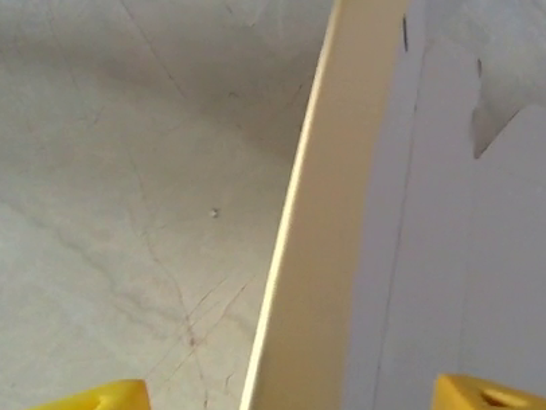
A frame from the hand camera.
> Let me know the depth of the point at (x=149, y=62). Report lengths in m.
0.241 m
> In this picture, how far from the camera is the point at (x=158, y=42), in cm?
24.7 cm
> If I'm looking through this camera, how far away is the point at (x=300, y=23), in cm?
28.0 cm
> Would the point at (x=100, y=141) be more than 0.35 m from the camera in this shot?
No
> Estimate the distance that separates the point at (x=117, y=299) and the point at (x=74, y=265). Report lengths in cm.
2.0 cm
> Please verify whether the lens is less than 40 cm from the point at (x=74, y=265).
Yes
